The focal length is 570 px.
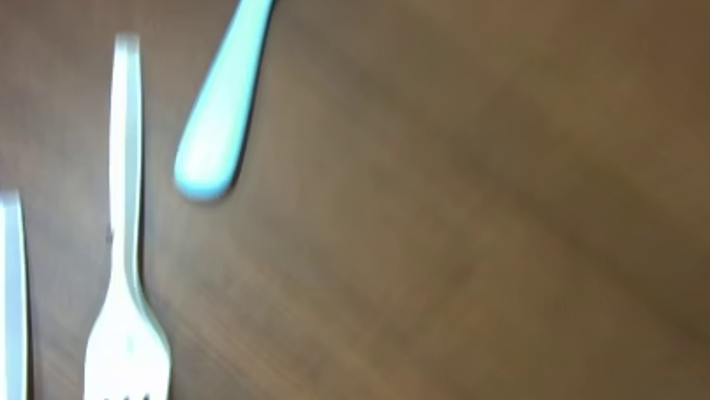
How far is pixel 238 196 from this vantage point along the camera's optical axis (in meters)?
0.22

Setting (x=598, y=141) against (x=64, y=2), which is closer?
(x=64, y=2)

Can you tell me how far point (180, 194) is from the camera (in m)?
0.22

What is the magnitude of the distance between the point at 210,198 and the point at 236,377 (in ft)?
0.22

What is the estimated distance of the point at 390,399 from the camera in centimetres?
20.2

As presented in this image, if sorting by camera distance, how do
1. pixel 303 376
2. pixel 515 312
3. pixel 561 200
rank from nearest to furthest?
pixel 303 376 < pixel 515 312 < pixel 561 200

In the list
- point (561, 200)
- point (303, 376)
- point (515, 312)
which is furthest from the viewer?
point (561, 200)

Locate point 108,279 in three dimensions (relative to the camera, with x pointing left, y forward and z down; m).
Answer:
(0.083, 0.202, 0.027)

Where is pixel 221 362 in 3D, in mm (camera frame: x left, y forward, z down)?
(45, 198, 56)

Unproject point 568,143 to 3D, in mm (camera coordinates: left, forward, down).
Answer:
(-96, 252, -25)

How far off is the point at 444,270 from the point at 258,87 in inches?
4.08

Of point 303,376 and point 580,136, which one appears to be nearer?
point 303,376

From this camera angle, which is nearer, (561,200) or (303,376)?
(303,376)

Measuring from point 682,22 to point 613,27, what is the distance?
0.145 feet

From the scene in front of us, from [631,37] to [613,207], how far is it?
9.4cm

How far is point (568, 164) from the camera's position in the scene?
248mm

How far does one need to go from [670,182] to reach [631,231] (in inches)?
1.40

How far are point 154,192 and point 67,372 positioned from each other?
0.217 feet

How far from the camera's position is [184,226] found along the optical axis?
0.695 feet

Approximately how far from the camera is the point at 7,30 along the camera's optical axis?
8.96 inches

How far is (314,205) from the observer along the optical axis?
223 millimetres

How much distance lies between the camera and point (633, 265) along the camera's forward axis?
0.778 ft

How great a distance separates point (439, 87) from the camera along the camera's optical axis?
250 mm
